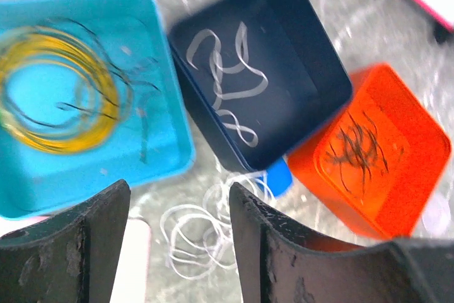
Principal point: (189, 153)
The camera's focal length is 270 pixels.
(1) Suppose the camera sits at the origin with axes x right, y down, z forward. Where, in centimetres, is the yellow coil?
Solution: (-15.7, -10.7, 26.9)
